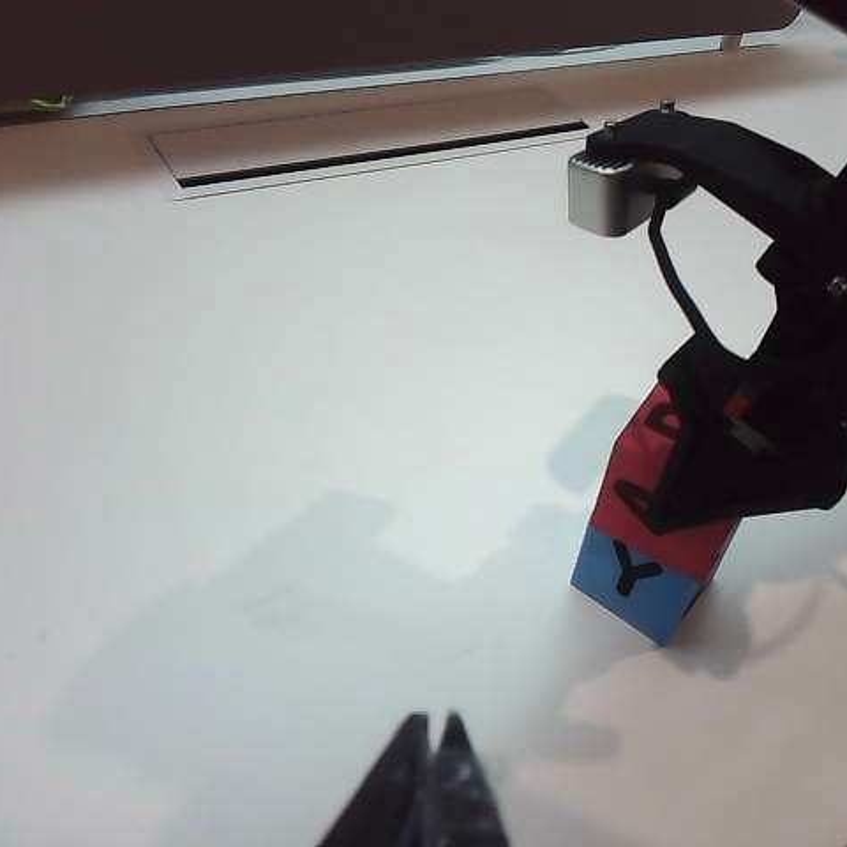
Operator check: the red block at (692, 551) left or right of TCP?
Right

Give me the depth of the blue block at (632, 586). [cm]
Around 34 cm

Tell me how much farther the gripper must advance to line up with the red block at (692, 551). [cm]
Around 18 cm

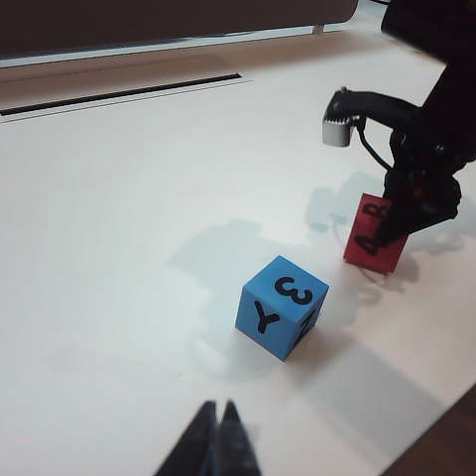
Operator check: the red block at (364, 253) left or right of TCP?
Right

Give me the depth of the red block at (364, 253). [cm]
Around 44 cm

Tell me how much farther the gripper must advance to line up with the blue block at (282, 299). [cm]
Around 21 cm

